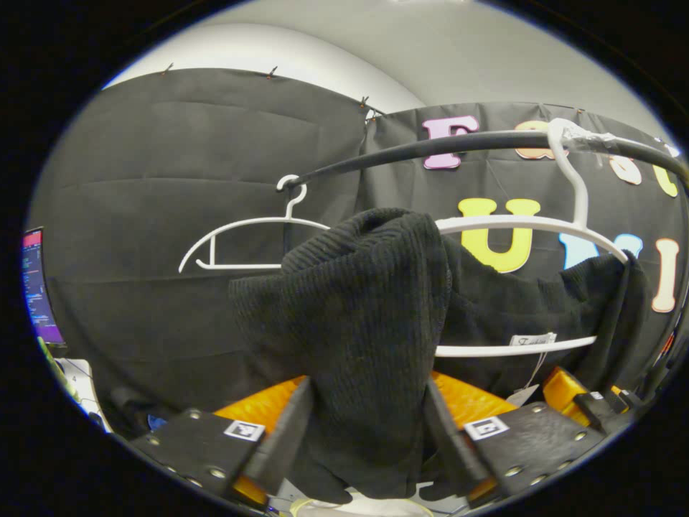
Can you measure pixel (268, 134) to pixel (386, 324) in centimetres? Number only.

109.1

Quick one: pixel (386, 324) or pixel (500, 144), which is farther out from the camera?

pixel (500, 144)

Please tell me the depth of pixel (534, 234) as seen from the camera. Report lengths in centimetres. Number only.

59.7

